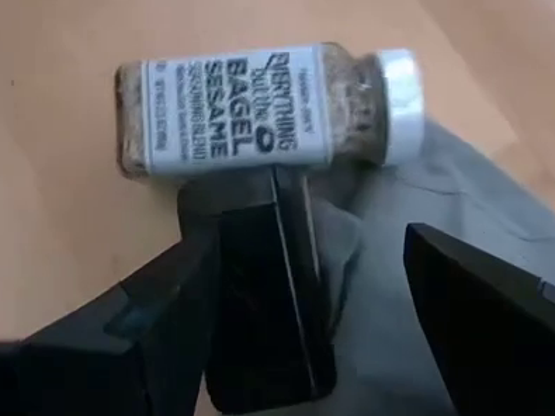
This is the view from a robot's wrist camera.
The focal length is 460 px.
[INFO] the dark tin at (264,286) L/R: left
